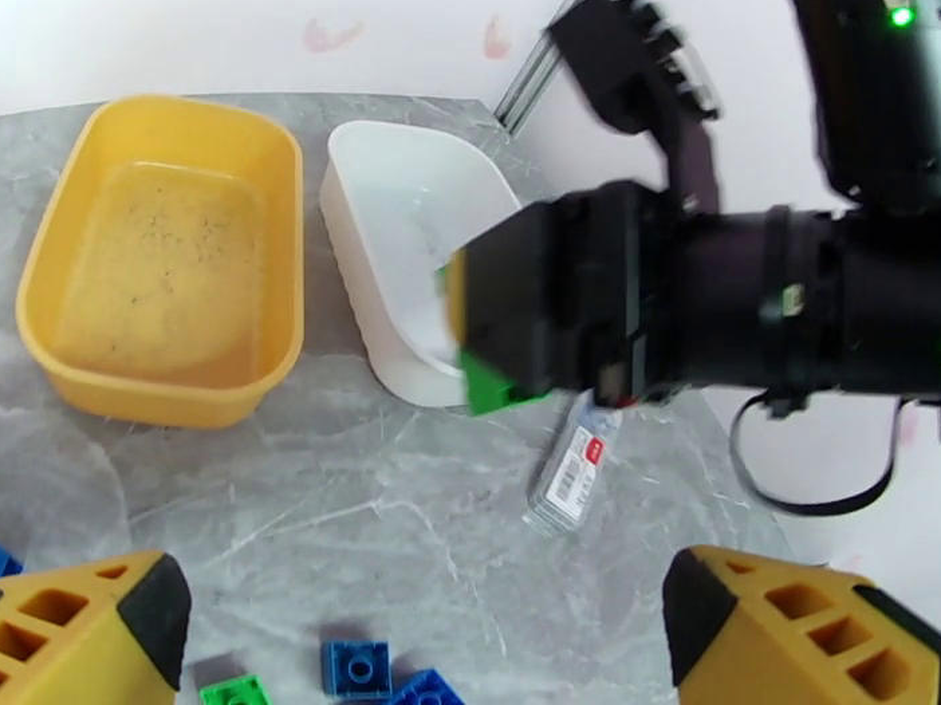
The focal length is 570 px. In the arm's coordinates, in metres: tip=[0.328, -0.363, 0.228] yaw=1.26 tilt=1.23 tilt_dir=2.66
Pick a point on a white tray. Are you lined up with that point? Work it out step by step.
White tray: pixel (371, 279)
Spot straight below the gripper: (252, 655)
Offset right in the picture ≈ 0.032 m
Offset up in the picture ≈ 0.224 m
Picture right, in the arm's axes = (cos(yaw), sin(yaw)) = (cos(1.26), sin(1.26)) = (0.306, 0.952)
Picture up, in the arm's axes = (-sin(yaw), cos(yaw)) = (-0.952, 0.306)
Move = offset right × picture right + offset up × picture up = 0.032 × (0.306, 0.952) + 0.224 × (-0.952, 0.306) = (-0.203, 0.099) m
Target = tip + move = (0.328, -0.363) + (-0.203, 0.099) = (0.125, -0.264) m
Distance to move = √((-0.203)² + 0.099²) = 0.226 m
Lined up (within 0.02 m)? 0.226 ≥ 0.02, so no
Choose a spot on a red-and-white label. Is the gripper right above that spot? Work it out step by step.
Red-and-white label: pixel (575, 465)
Spot straight below the gripper: (252, 655)
Offset right in the picture ≈ 0.210 m
Offset up in the picture ≈ 0.147 m
Picture right, in the arm's axes = (cos(yaw), sin(yaw)) = (cos(1.26), sin(1.26)) = (0.306, 0.952)
Picture up, in the arm's axes = (-sin(yaw), cos(yaw)) = (-0.952, 0.306)
Move = offset right × picture right + offset up × picture up = 0.210 × (0.306, 0.952) + 0.147 × (-0.952, 0.306) = (-0.076, 0.245) m
Target = tip + move = (0.328, -0.363) + (-0.076, 0.245) = (0.252, -0.118) m
Distance to move = √((-0.076)² + 0.245²) = 0.257 m
Lined up (within 0.02 m)? 0.257 ≥ 0.02, so no
